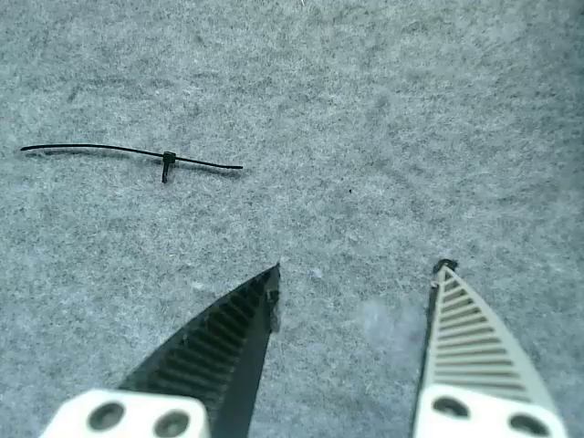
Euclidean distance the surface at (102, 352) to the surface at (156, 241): 0.055 m
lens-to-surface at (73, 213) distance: 0.194 m
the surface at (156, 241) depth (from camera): 0.186 m
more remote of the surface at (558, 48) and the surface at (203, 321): the surface at (558, 48)
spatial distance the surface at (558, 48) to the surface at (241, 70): 0.135 m
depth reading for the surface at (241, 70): 0.189 m
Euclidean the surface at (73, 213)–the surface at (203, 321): 0.124 m
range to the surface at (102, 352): 0.184 m
